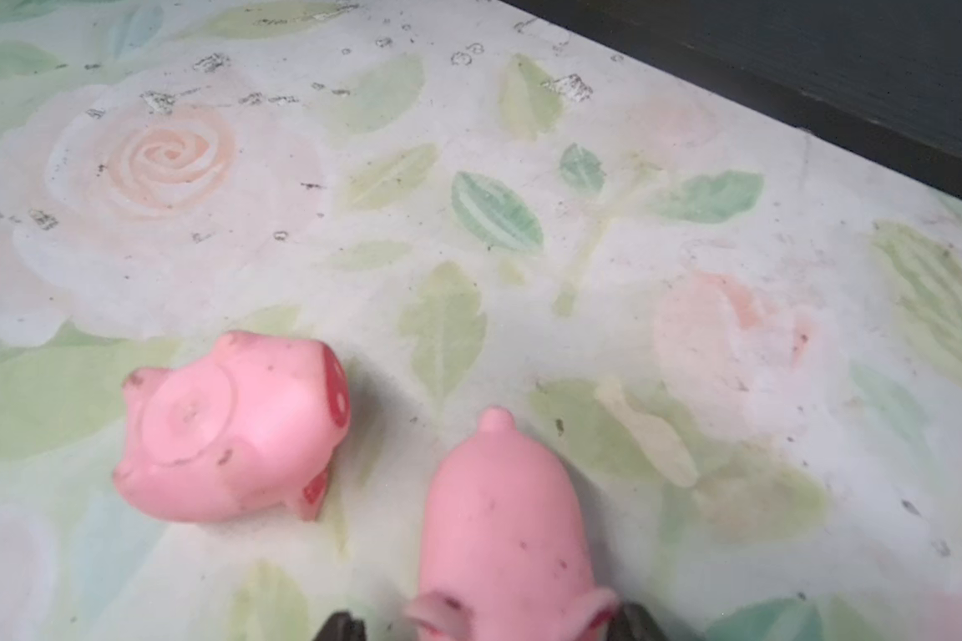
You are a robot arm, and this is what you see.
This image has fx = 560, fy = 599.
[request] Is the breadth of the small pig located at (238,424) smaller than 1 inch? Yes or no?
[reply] no
